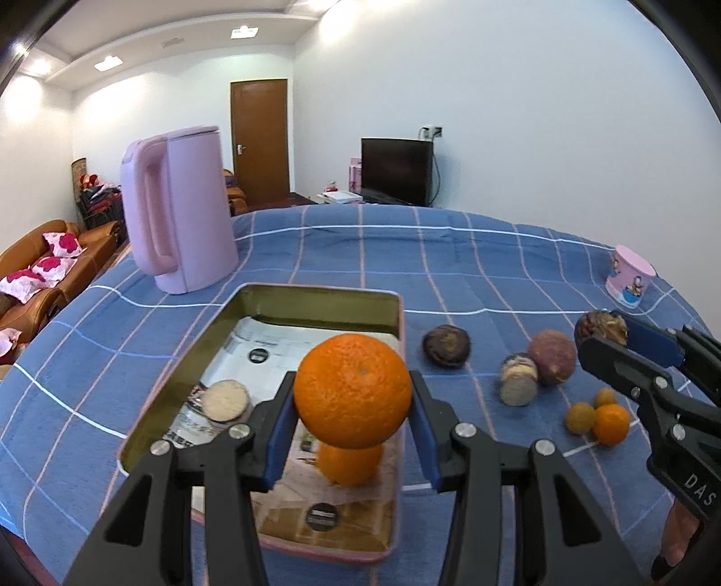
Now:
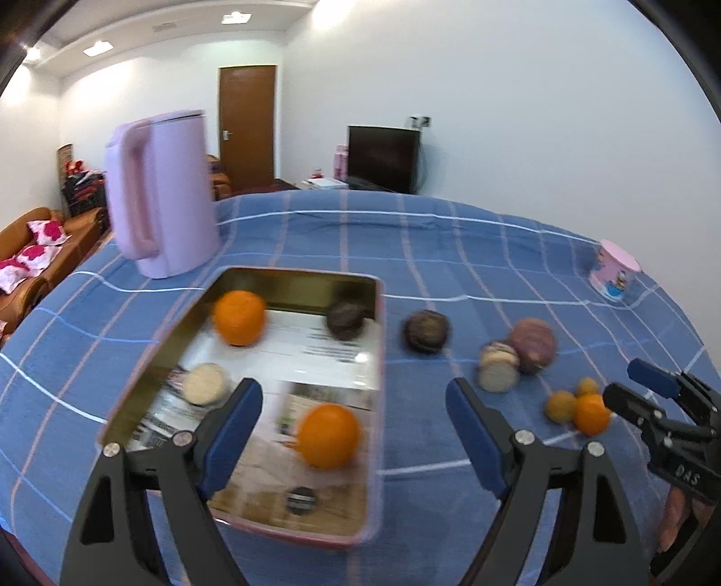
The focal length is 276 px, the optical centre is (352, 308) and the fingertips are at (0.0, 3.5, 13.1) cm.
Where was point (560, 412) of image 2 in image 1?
[580, 424]
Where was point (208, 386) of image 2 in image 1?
[229, 403]
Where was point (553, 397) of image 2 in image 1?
[572, 409]
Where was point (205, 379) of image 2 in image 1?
[226, 396]
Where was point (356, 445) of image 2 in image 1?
[378, 461]
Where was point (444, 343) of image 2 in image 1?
[465, 358]
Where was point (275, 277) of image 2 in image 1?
[294, 293]
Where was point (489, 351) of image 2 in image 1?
[509, 364]
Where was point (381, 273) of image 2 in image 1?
[400, 288]
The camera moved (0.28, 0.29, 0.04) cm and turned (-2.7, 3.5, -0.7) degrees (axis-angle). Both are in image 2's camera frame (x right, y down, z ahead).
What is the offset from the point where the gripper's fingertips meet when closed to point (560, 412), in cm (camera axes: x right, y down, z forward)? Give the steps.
In image 1: (580, 424)
Lens distortion: too large to triangulate
Depth by eye ≈ 15.8 cm
Right of the camera ≈ 16.1 cm
Down from the camera ≈ 8.1 cm
From the fingertips = (right, down, depth) - fingertips = (16.1, 8.1, 15.8) - (0.0, 3.5, 13.1) = (16.1, 4.6, 2.7) cm
Between the fingers? no
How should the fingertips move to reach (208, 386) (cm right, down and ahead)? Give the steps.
In image 1: (229, 403)
Lens distortion: too large to triangulate
Depth by eye ≈ 14.9 cm
Right of the camera ≈ -8.9 cm
Down from the camera ≈ 4.9 cm
From the fingertips = (right, down, depth) - fingertips = (-8.9, 4.9, 14.9) - (0.0, 3.5, 13.1) = (-8.9, 1.4, 1.8) cm
Between the fingers? no
